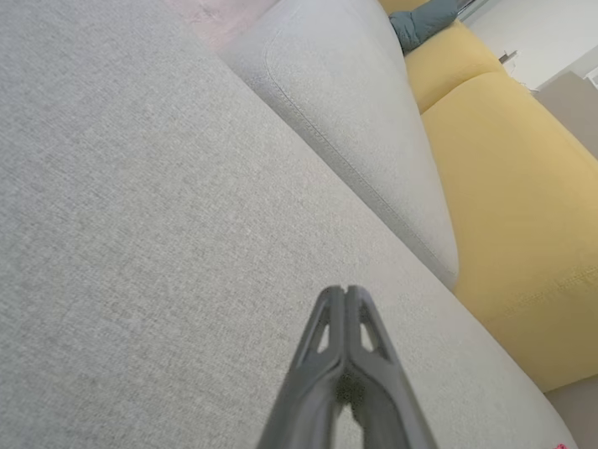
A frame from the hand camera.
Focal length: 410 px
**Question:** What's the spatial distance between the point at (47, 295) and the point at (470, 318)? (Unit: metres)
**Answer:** About 0.504 m.

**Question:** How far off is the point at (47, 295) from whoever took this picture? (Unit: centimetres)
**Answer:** About 16.2 cm.

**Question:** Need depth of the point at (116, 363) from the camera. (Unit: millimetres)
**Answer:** About 164 mm.

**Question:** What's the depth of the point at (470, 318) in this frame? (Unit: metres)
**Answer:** About 0.530 m.

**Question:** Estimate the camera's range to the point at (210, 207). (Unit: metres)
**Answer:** About 0.252 m.

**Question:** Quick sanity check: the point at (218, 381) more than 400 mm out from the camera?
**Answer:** No.

